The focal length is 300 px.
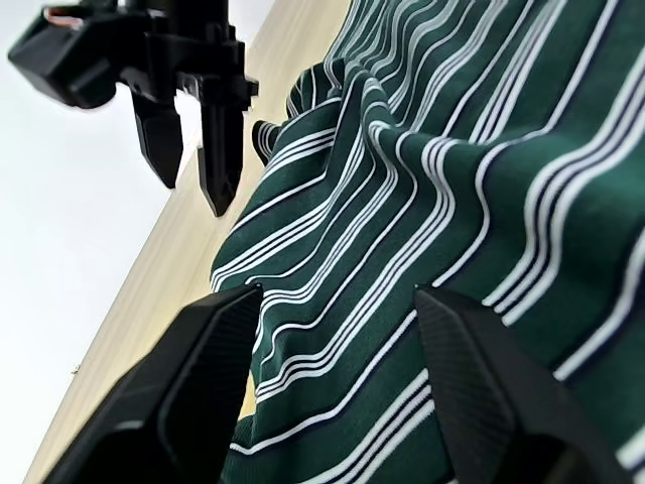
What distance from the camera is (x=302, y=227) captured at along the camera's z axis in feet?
0.592

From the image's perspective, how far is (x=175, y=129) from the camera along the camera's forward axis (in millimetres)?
217

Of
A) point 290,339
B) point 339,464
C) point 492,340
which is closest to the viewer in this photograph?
point 492,340

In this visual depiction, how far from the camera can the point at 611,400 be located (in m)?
0.064

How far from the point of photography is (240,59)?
0.564ft

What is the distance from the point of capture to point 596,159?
0.258 ft

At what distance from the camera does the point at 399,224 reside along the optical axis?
127 millimetres

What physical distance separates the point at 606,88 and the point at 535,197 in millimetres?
39

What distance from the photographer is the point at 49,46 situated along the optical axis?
122 mm

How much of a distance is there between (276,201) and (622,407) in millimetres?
173

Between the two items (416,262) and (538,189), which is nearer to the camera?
(538,189)

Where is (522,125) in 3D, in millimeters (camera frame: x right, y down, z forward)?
(66, -46, 104)

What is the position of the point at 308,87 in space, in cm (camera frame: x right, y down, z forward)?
(-1.4, -13.5, 23.5)

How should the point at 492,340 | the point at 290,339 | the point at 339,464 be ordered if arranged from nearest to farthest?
the point at 492,340 < the point at 339,464 < the point at 290,339

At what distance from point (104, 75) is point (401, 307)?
160mm

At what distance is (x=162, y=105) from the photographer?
200mm

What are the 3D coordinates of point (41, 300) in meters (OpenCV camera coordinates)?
(-0.511, 0.069, 0.544)

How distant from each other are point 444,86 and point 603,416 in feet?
0.441

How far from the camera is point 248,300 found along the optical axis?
8.7 centimetres

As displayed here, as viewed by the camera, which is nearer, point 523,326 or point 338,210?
point 523,326

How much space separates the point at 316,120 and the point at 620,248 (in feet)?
0.578
